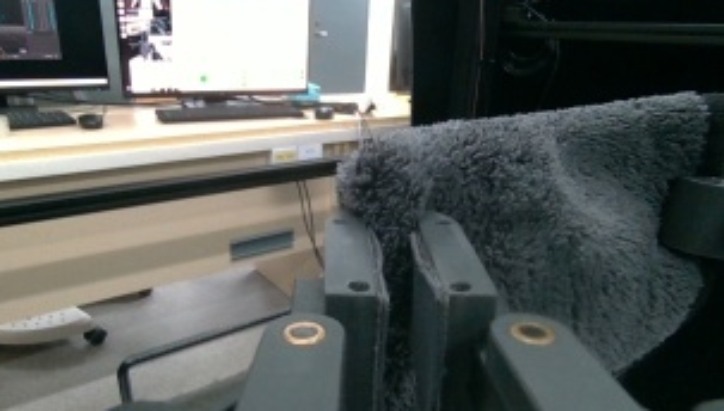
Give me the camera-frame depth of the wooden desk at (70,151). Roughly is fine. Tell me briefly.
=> 1.1 m from the camera.
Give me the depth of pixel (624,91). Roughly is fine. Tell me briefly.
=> 1.3 m from the camera.
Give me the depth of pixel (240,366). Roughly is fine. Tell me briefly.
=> 1.6 m from the camera.
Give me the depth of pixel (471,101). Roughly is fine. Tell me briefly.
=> 1.4 m from the camera.
